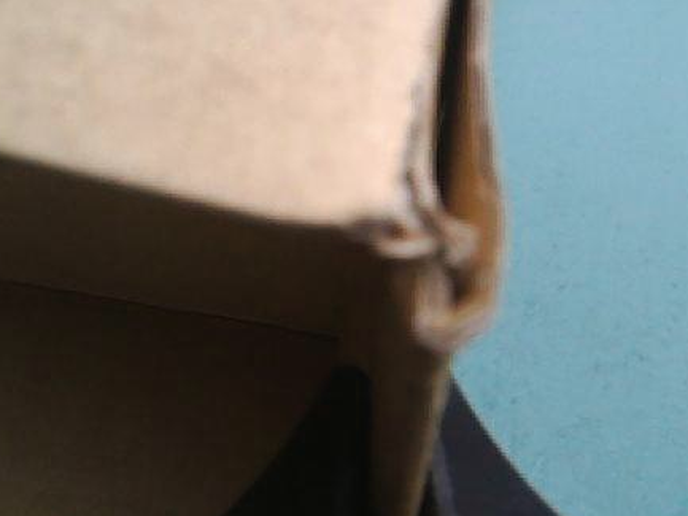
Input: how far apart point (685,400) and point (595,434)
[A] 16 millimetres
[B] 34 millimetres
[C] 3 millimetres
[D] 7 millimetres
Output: [B]
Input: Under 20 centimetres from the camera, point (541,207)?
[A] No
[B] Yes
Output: [A]
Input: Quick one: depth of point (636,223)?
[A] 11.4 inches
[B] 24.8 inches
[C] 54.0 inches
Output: [A]
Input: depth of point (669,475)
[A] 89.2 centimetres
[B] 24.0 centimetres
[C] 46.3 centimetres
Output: [B]
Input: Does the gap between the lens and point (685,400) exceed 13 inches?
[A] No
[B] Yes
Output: [A]
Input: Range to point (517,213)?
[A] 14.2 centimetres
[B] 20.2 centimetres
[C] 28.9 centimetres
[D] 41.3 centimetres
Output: [C]
